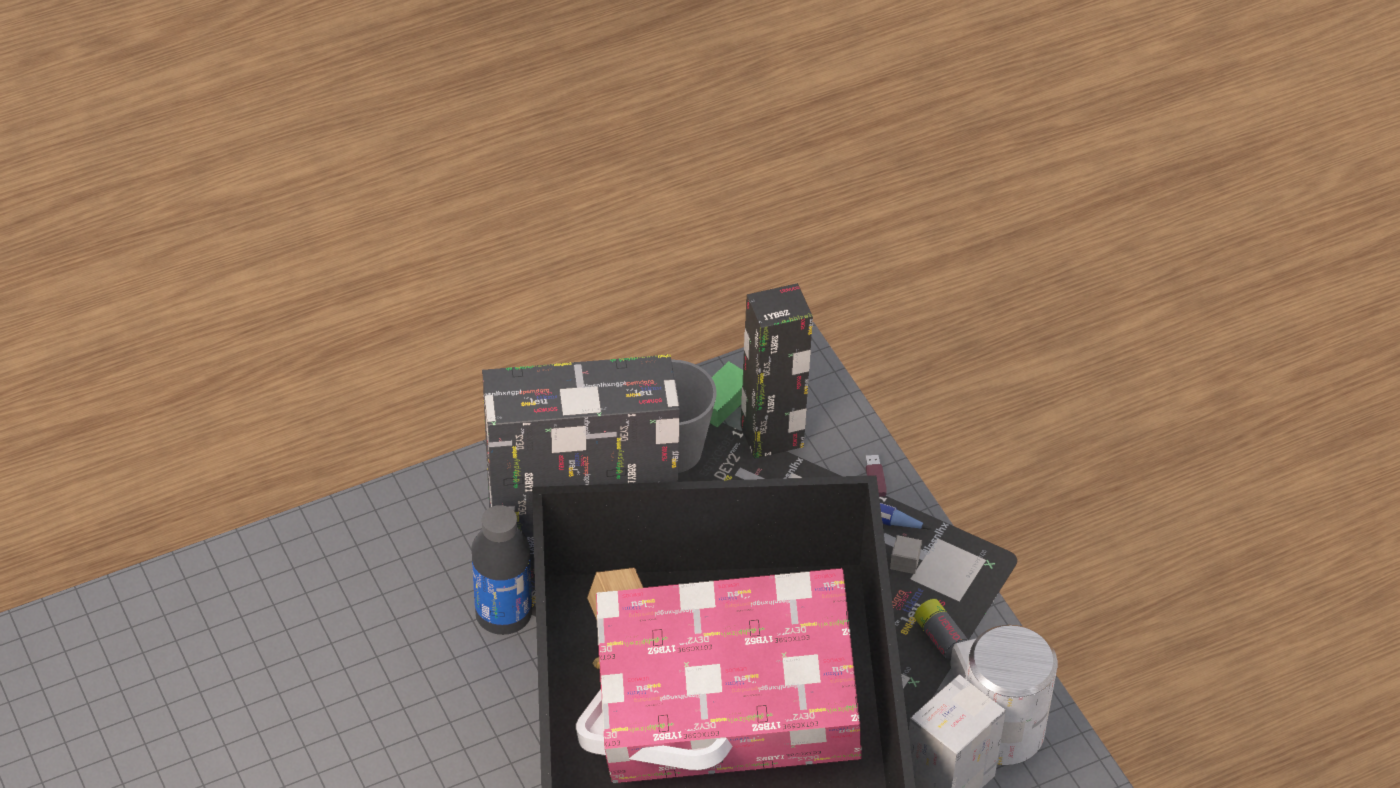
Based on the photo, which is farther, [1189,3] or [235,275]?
[1189,3]

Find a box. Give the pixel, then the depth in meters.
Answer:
(578, 428), 2.610 meters

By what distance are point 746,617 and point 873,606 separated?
0.142 metres

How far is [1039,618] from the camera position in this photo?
11.558ft

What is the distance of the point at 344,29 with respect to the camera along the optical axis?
4.142 meters

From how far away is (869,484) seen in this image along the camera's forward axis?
8.756 feet

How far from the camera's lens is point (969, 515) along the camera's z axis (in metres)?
3.619

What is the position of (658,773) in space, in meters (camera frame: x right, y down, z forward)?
(-0.034, 0.316, 2.552)

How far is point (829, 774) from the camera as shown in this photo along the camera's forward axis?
8.569ft

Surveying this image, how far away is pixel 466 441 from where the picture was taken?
12.064 feet

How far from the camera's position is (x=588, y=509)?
2.675 metres

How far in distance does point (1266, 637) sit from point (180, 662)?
4.533ft

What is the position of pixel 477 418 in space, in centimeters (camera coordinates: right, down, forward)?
(-26.8, 3.0, 370.1)

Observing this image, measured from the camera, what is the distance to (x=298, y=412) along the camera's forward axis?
12.144ft

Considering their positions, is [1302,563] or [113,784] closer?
[113,784]

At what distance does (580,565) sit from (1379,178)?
166.2 cm

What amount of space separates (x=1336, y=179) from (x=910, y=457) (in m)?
0.749

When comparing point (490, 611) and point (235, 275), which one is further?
point (235, 275)
